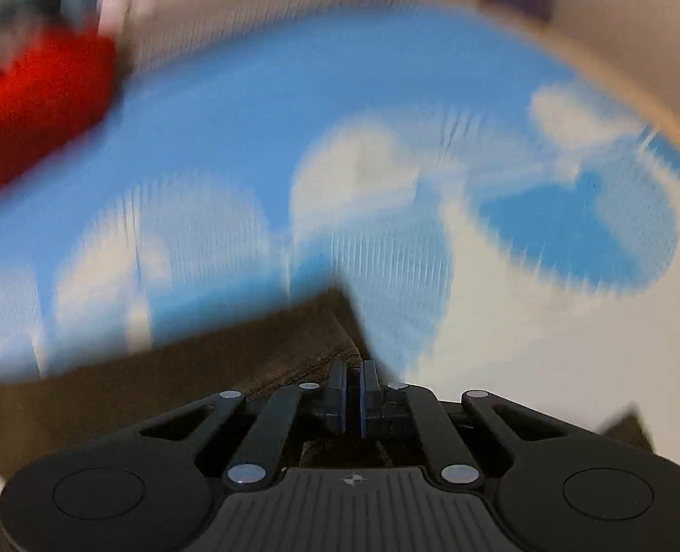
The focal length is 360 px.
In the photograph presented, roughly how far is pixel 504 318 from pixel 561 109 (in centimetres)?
34.1

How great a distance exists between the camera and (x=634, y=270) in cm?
23.9

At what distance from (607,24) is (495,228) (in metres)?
0.87

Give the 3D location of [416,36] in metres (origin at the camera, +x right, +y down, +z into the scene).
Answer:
(0.146, -0.474, 0.588)

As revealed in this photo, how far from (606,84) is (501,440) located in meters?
0.59

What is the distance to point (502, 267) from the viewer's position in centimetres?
27.1

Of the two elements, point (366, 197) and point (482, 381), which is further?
point (366, 197)

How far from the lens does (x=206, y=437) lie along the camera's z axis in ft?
0.22

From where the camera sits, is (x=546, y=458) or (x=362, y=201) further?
(x=362, y=201)

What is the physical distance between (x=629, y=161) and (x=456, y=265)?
28.1 cm

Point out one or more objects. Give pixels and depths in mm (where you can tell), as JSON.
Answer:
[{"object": "pants", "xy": [309, 336]}, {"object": "sheet", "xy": [261, 118], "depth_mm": 470}]

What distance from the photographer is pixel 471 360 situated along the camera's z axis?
0.767ft

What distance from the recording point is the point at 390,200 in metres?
0.33

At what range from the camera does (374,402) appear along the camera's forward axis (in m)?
0.09

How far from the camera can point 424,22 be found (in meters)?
0.64

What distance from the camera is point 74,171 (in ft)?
1.72

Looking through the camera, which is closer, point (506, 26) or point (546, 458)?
point (546, 458)

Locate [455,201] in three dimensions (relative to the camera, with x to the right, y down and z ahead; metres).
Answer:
(0.108, -0.070, 0.321)
